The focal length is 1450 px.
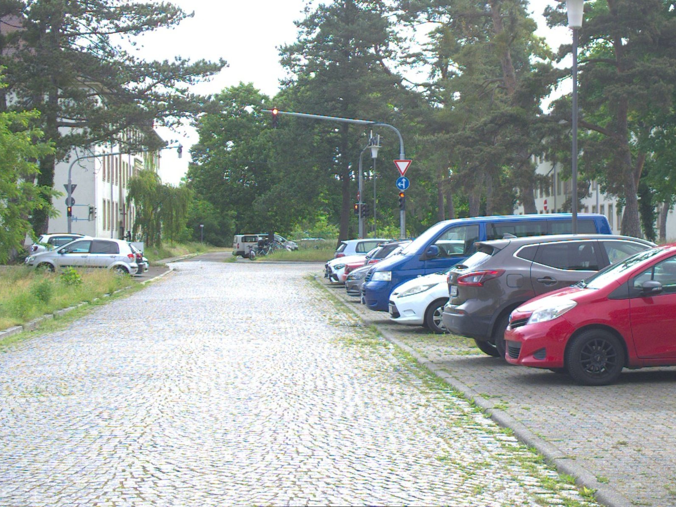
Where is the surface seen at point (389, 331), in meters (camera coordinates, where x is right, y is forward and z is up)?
(0.88, 24.75, -1.32)

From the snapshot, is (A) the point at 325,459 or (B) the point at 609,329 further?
(B) the point at 609,329

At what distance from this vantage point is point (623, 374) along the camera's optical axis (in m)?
14.9

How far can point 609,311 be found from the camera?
15.0 m

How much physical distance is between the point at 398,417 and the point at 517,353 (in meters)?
3.89

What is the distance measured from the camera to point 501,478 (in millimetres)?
9576

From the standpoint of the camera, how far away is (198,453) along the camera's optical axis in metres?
10.1

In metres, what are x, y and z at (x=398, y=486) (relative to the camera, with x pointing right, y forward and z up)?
(0.37, 8.97, -1.43)

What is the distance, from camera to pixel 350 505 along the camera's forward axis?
26.9ft

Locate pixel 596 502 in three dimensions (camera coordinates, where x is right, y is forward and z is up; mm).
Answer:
(1580, 8841, -1511)

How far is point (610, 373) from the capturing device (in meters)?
15.0

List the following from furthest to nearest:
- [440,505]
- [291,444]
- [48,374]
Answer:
1. [48,374]
2. [291,444]
3. [440,505]

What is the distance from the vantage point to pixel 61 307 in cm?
2858

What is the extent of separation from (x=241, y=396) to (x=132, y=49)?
61059 millimetres

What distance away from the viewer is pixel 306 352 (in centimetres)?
1913

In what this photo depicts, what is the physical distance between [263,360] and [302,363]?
62 cm

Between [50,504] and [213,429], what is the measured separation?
3237mm

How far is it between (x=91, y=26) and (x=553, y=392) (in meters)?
52.4

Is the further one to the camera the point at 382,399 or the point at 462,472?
the point at 382,399

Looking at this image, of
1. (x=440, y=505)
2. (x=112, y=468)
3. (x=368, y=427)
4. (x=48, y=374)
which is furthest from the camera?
(x=48, y=374)

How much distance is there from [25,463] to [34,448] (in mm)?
881

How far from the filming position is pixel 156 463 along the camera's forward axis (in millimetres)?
9685

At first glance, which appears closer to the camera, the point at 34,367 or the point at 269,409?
the point at 269,409
